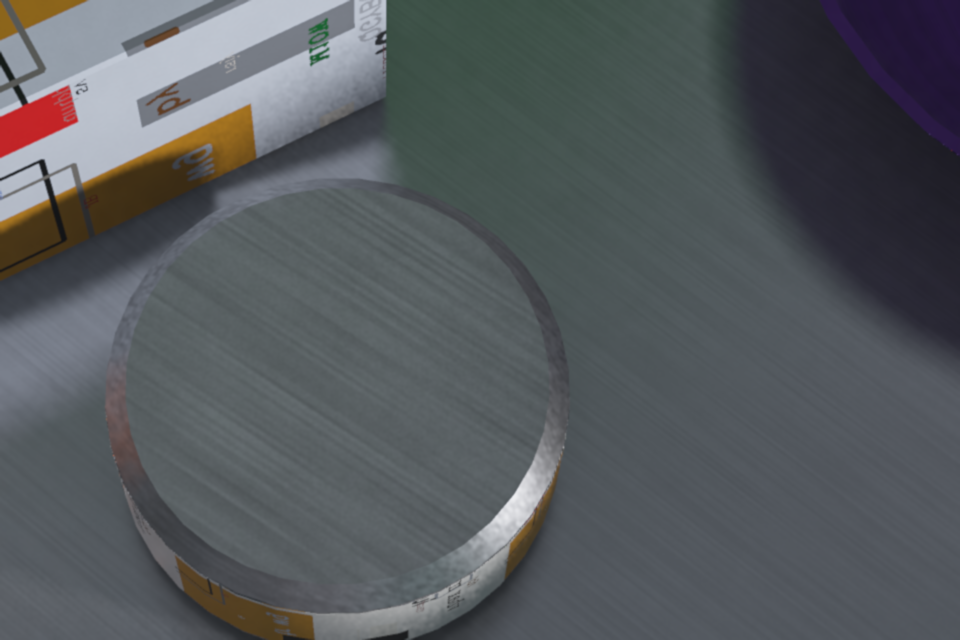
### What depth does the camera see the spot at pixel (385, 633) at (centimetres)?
45.6 centimeters from the camera.

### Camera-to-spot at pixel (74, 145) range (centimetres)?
Its depth is about 46.0 centimeters.

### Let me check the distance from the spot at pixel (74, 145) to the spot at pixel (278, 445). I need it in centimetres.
roughly 6.9 centimeters

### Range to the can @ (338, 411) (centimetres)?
That's 44.9 centimeters.

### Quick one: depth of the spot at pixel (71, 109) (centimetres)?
It's about 44.8 centimeters away.

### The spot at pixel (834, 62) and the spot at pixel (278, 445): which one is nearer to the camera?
The closer one is the spot at pixel (278, 445).

